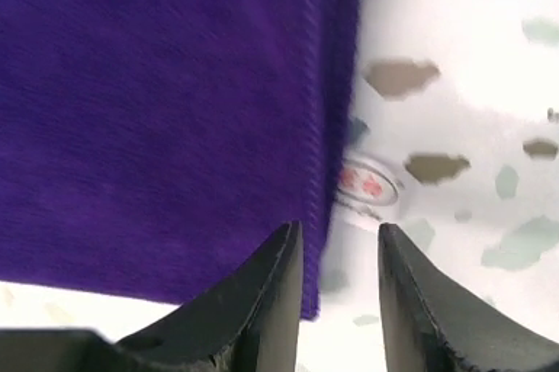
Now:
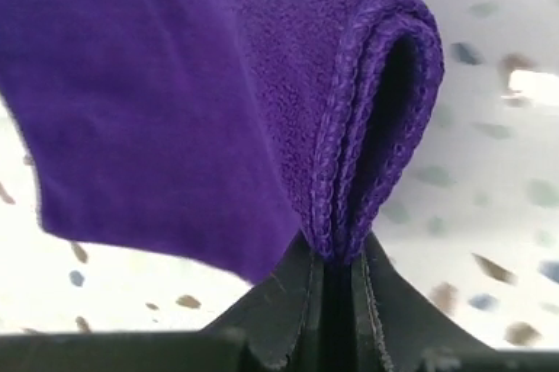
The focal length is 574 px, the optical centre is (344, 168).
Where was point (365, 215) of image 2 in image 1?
moved
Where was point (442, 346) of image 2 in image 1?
on the gripper
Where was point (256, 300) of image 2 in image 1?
on the gripper
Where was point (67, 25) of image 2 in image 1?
out of view
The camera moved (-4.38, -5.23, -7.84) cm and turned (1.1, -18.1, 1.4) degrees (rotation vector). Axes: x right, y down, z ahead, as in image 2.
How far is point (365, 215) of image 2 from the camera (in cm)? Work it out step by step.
In image 1: it moved, so can't triangulate
Depth ≈ 12.4 cm
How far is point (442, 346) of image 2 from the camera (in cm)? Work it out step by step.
In image 1: it moves with the camera, so can't triangulate
Depth ≈ 7.5 cm
